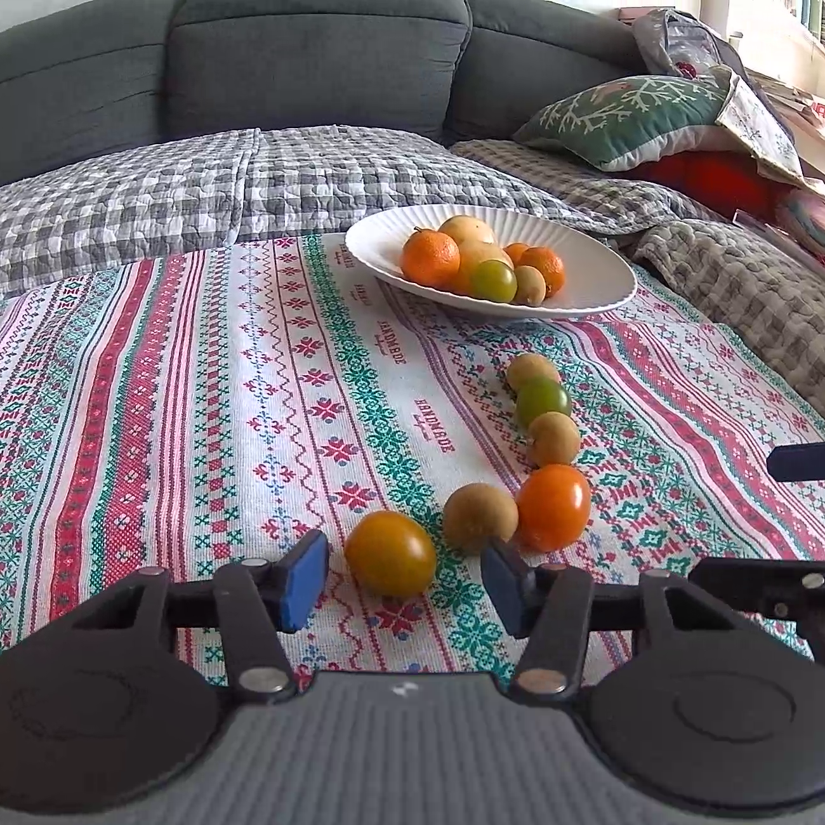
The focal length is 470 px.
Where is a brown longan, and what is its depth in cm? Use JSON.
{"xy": [480, 516], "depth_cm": 16.5}
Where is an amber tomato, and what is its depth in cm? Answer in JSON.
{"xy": [390, 553], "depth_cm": 14.7}
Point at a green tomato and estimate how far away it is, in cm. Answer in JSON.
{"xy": [542, 402], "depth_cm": 22.2}
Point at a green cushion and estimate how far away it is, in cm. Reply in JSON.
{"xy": [622, 121], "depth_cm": 48.3}
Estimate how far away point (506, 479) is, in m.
0.207
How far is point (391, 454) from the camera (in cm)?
21.7
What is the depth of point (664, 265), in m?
0.403
